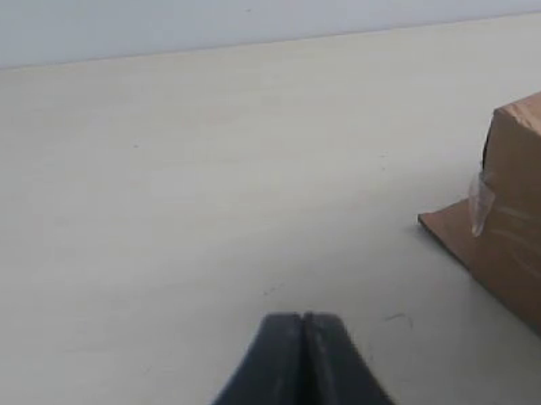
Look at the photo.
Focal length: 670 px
**Question:** Depth check: which is nearer the camera, the spot at (118, 146) or the spot at (144, 344)?
[A] the spot at (118, 146)
[B] the spot at (144, 344)
**Answer:** B

**Question:** Tell me the distance from the camera to the spot at (277, 332).
[A] 0.11 m
[B] 0.17 m
**Answer:** A

**Question:** Please report the distance between the lens and the spot at (486, 7).
[A] 1.44 m
[B] 0.96 m
[C] 0.65 m
**Answer:** C

